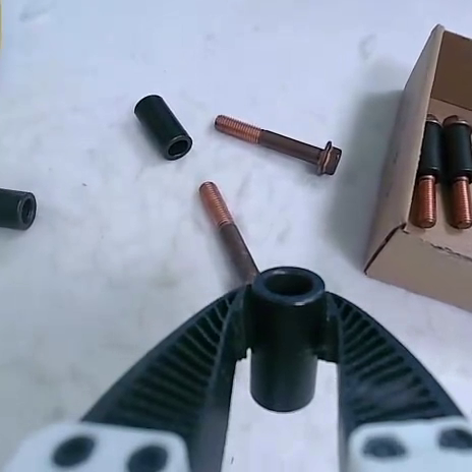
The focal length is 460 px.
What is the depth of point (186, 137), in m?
0.24
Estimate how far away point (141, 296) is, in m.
0.21
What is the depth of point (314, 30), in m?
0.33
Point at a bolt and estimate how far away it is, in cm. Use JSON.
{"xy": [326, 159], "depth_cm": 25.5}
